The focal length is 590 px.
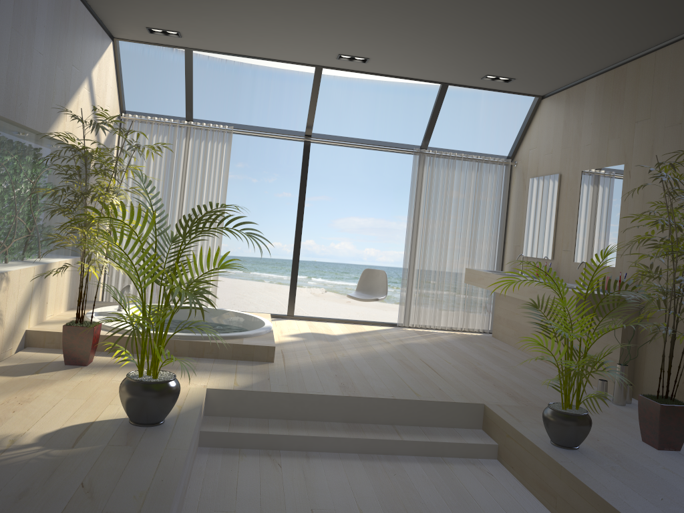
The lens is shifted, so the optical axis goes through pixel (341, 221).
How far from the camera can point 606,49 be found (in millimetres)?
4843

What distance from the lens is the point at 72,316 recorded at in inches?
197

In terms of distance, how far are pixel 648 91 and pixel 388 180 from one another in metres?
12.5

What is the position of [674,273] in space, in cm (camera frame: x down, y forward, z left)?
(30, 341, -192)

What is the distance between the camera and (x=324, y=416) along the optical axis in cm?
381

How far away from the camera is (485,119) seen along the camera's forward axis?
1693cm

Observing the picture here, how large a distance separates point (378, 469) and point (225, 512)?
99 centimetres

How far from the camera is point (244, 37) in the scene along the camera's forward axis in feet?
17.9

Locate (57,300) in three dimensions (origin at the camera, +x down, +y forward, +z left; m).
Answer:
(0.67, 4.97, 2.39)

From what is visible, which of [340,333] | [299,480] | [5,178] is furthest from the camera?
[340,333]

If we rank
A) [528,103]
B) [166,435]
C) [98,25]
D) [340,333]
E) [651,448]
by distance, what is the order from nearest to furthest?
[166,435] → [651,448] → [98,25] → [340,333] → [528,103]

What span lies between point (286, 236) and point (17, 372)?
43.9 ft

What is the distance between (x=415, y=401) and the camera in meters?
3.90

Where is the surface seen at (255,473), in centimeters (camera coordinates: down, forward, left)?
(134, 314, 46)

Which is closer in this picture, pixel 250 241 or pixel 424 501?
pixel 424 501

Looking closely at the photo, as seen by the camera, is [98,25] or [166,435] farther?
[98,25]

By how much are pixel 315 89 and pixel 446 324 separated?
3.08 metres

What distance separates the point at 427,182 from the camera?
6.88 metres

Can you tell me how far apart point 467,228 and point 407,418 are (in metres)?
3.50

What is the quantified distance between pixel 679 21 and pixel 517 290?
2.55 m

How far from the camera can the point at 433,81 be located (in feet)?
20.8

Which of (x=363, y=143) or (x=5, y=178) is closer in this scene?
(x=5, y=178)

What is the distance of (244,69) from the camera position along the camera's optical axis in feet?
54.9
